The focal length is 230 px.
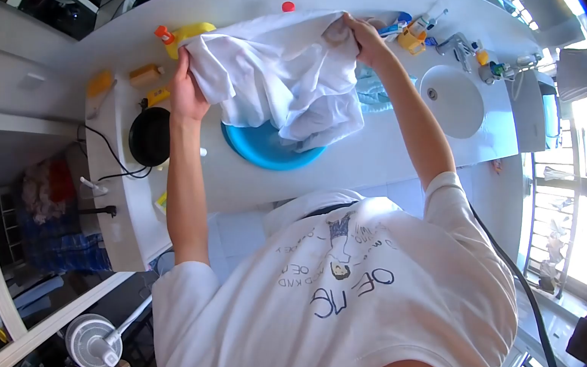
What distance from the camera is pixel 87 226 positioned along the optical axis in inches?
43.27

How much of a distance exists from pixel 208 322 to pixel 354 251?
0.226 metres

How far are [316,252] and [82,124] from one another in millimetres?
824

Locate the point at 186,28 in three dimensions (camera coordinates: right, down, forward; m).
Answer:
(-0.259, -0.398, 0.447)

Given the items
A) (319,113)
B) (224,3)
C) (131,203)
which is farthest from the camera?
(319,113)

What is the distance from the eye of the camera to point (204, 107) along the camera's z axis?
35.3cm

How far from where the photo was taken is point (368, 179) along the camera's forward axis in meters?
1.426

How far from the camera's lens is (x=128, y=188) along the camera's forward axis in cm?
56.4

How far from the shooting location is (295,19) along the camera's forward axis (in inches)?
13.20

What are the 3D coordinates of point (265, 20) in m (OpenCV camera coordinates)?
(-0.040, -0.271, 0.317)

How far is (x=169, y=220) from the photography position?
0.368m

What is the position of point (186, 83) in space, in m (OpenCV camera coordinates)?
(-0.162, -0.156, 0.309)

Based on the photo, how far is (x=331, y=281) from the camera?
267 mm

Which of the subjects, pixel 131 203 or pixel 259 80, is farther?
pixel 131 203

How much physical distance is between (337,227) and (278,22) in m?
0.359

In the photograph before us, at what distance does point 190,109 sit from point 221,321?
12.46 inches

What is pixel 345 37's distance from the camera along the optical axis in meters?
0.374

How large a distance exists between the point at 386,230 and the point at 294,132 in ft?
1.605

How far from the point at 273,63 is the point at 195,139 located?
225 millimetres

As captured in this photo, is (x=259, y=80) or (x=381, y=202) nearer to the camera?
(x=259, y=80)

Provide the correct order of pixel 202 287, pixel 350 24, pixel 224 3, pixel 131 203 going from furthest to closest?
pixel 131 203 > pixel 224 3 > pixel 350 24 > pixel 202 287

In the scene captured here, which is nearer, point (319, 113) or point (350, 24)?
point (350, 24)

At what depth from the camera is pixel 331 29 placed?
37.6 centimetres
